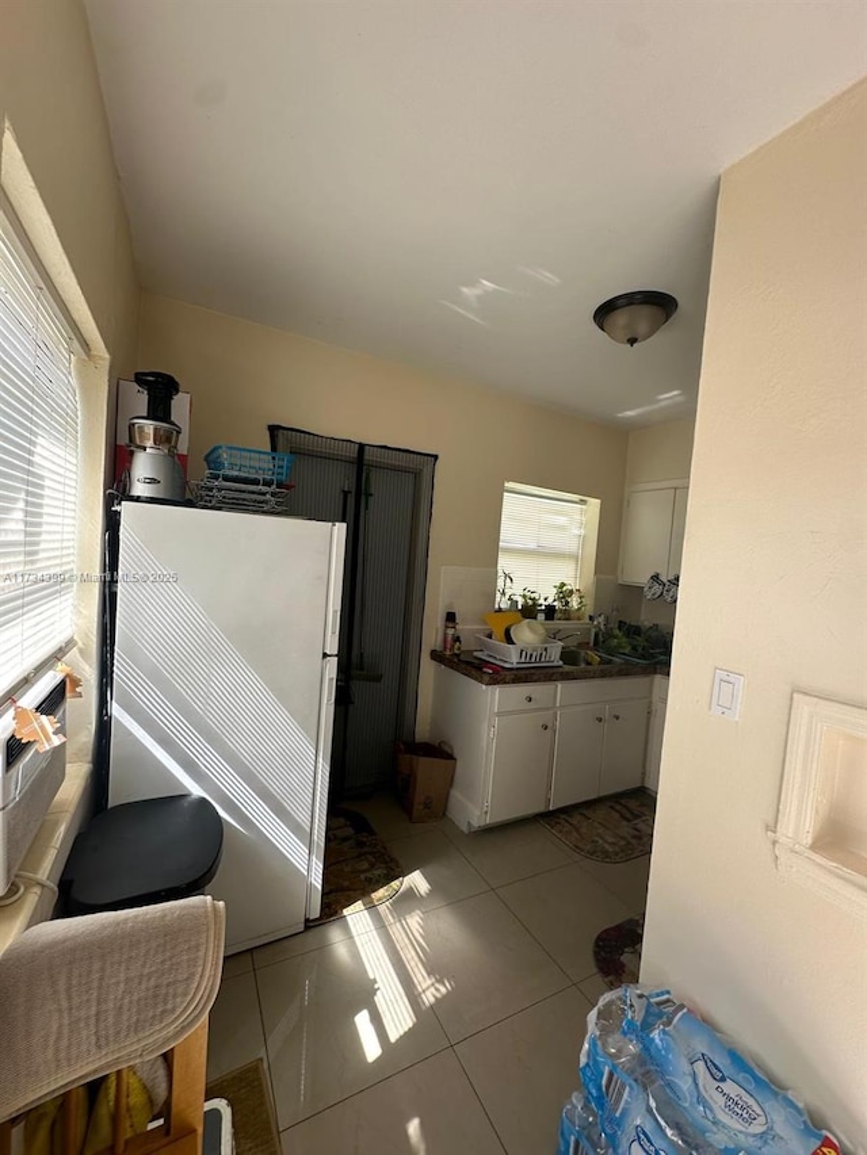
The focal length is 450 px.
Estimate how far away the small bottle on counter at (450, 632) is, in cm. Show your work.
Edges: (451, 610), (449, 654)
Physical size ~ 27.7 cm
Size in the image = sqrt((451 - 449)**2 + (654 - 610)**2) = 44 px
Distance from the camera = focal length * physical size / size in the image = 450 * 27.7 / 44 = 283.3 cm
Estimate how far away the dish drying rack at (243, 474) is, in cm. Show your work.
Edges: (196, 485), (292, 485)
Physical size ~ 36.6 cm
Size in the image = 292 - 196 = 96 px
Distance from the camera = focal length * physical size / size in the image = 450 * 36.6 / 96 = 171.6 cm
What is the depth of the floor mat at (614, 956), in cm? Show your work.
Edges: (618, 922), (618, 987)
Physical size ~ 25.0 cm
Size in the image = 987 - 922 = 65 px
Distance from the camera = focal length * physical size / size in the image = 450 * 25.0 / 65 = 173.1 cm
